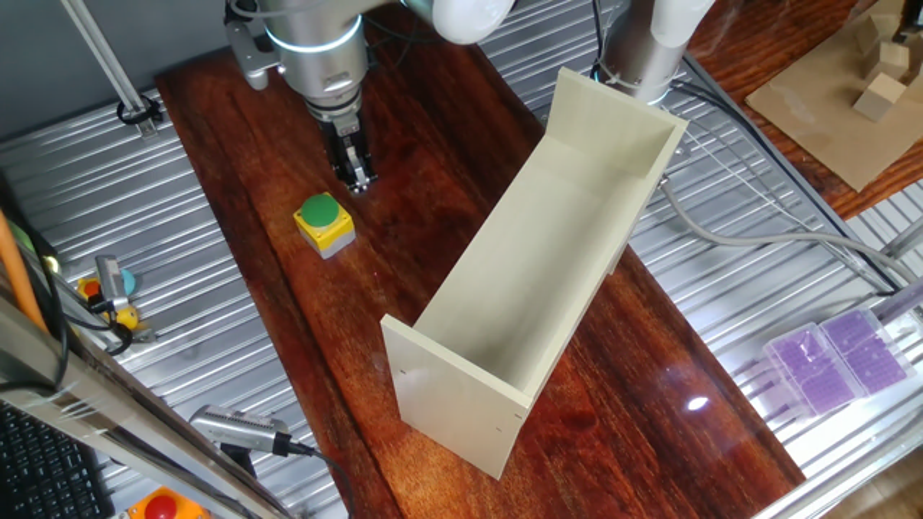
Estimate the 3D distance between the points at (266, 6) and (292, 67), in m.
0.075
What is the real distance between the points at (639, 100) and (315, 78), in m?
0.567
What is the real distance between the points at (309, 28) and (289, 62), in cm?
6.2
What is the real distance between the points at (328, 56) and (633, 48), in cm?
49.7
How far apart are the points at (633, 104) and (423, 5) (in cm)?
54.4
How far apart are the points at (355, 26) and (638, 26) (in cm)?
44.7
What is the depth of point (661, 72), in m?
1.014
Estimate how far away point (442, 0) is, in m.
0.606
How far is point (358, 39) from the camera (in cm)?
71.6
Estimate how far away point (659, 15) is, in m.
0.898
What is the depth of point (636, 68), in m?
1.006
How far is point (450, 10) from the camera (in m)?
0.608
